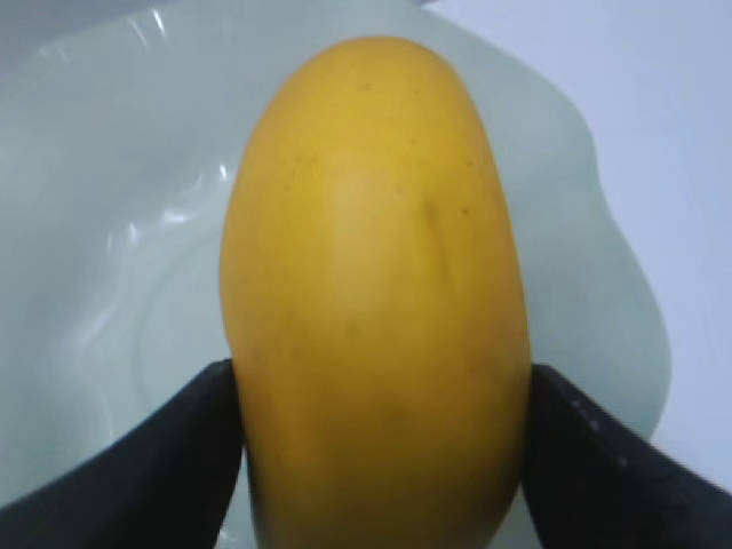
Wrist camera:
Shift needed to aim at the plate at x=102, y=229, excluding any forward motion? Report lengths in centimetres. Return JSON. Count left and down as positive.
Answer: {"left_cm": 10.7, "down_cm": -0.2}
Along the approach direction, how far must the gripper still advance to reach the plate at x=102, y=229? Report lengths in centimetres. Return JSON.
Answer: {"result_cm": 11.0}
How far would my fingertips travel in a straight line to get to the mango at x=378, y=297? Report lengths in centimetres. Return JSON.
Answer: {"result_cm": 4.5}
